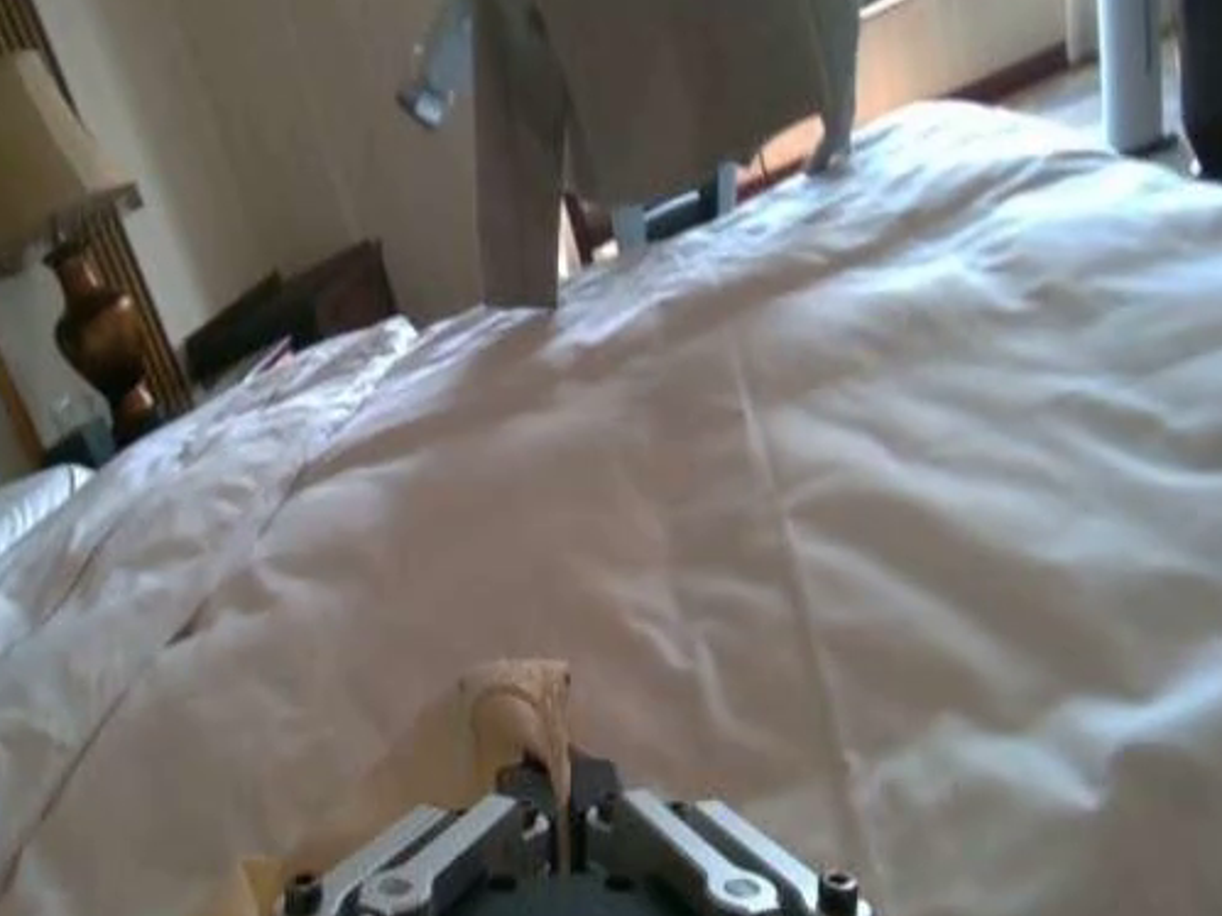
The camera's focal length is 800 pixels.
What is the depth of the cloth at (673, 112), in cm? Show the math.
Actual span ~ 56.5 cm
Endpoints: (476, 112), (853, 112)
Span in pixels = 853 - 476 = 377 px
Depth = focal length * actual span / span in pixels = 800 * 56.5 / 377 = 119.9 cm
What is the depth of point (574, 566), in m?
0.621
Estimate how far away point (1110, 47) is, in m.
2.673
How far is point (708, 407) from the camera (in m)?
0.737
